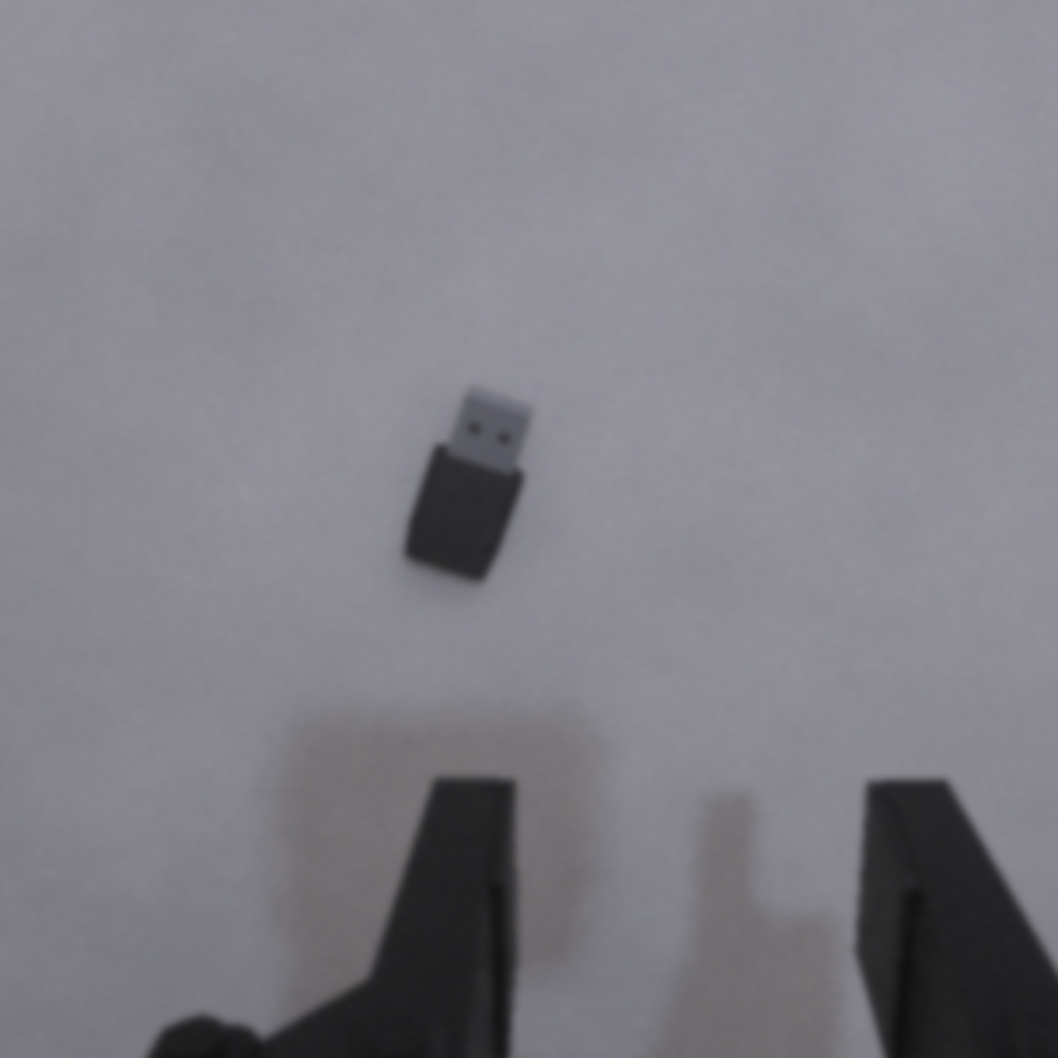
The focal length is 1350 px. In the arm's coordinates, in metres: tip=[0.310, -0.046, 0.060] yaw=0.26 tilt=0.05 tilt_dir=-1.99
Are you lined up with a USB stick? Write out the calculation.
USB stick: pixel (469, 487)
Going straight down, the gripper lands at: (669, 506)
Error right in the image ≈ -0.034 m
Error up in the image ≈ 0.007 m
Image right, in the arm's axes = (cos(yaw), sin(yaw)) = (cos(0.26), sin(0.26)) = (0.966, 0.257)
Image up, in the arm's axes = (-sin(yaw), cos(yaw)) = (-0.257, 0.966)
Move = error right · image right + error up · image up = -0.034 · (0.966, 0.257) + 0.007 · (-0.257, 0.966) = (-0.035, -0.002) m
New position = tip + move = (0.310, -0.046) + (-0.035, -0.002) = (0.275, -0.048) m
Length of the move = √((-0.035)² + (-0.002)²) = 0.035 m
Lined up (within 0.02 m)? 0.035 ≥ 0.02, so no
